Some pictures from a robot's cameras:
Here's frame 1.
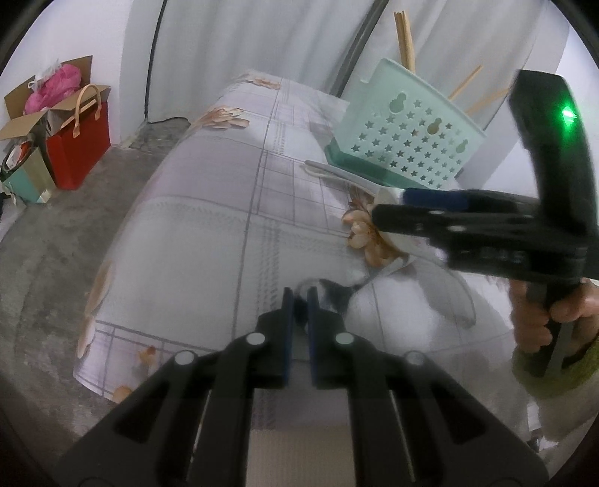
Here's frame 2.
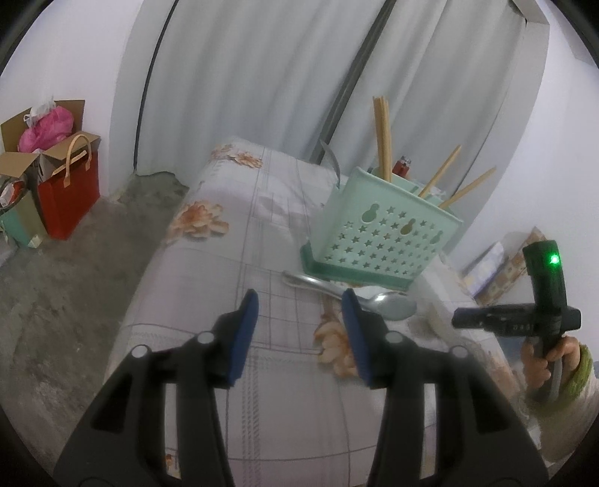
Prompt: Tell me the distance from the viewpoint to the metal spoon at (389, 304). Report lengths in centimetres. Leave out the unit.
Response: 26.9

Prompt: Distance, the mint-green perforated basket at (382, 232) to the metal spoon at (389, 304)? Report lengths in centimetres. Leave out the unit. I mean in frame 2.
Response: 9.3

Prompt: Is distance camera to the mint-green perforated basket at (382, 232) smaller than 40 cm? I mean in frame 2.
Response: yes

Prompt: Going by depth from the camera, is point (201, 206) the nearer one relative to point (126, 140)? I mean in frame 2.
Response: yes

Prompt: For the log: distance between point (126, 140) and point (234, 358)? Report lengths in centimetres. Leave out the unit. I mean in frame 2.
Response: 123.9

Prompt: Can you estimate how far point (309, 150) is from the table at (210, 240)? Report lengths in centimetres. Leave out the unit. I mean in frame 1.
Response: 18.0

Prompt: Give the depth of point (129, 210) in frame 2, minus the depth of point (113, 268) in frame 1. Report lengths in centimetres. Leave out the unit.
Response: 74.4

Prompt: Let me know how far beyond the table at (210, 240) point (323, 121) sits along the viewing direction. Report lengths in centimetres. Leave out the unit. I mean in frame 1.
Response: 22.6

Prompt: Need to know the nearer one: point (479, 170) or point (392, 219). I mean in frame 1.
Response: point (392, 219)

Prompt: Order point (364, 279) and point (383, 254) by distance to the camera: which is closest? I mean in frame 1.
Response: point (364, 279)

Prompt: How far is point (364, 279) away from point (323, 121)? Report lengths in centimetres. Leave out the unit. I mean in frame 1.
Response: 30.5

